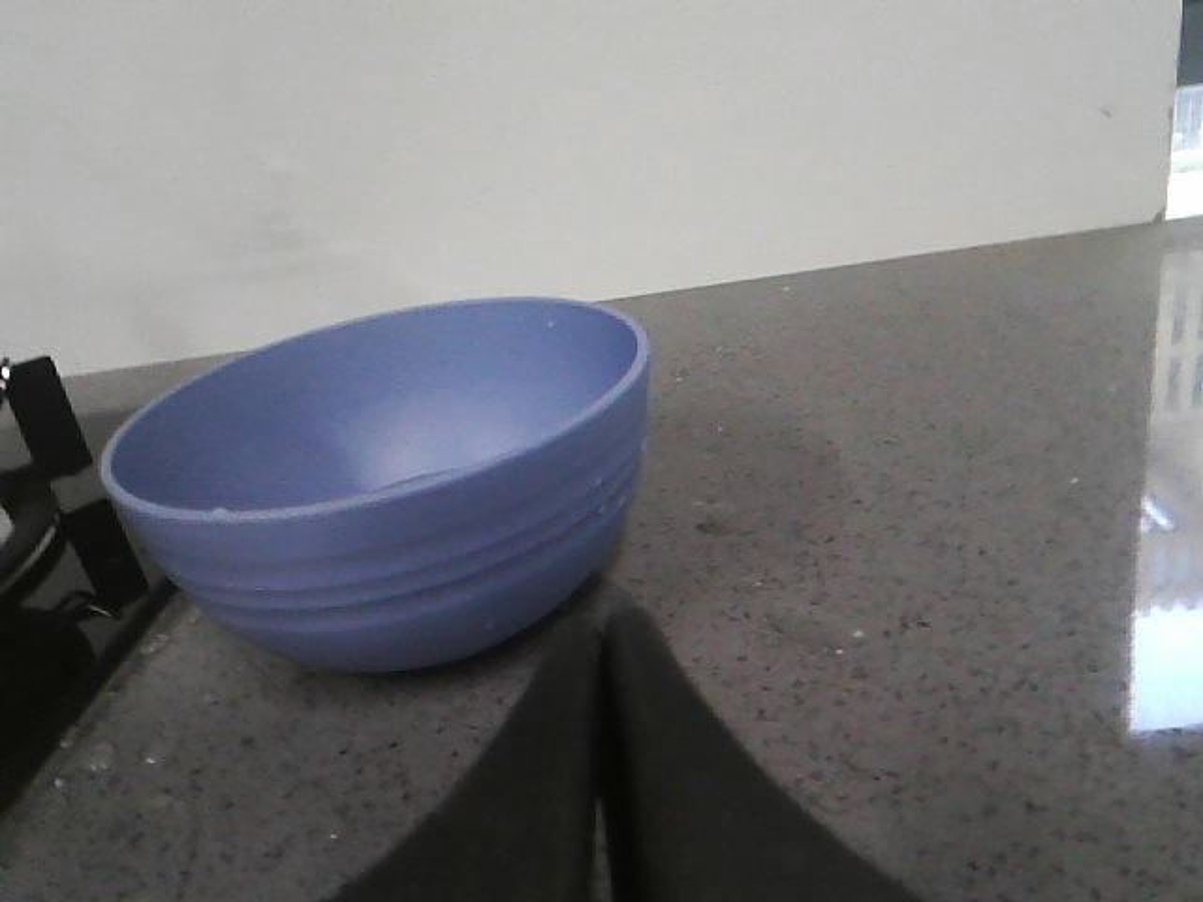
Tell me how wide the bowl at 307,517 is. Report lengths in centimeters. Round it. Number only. 12
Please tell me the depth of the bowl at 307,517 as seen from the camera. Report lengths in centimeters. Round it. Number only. 19
